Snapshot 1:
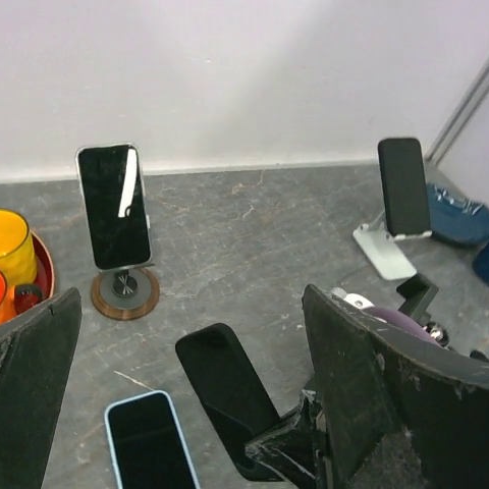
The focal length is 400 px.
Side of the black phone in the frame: right.
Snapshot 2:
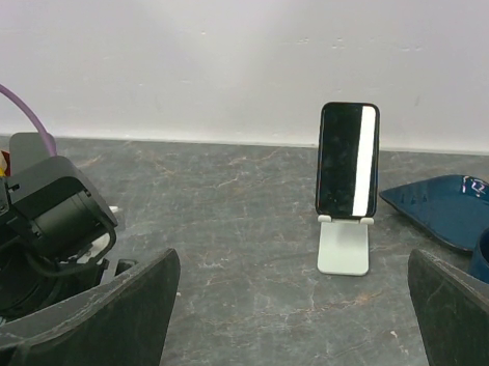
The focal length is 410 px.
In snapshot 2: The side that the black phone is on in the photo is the right.
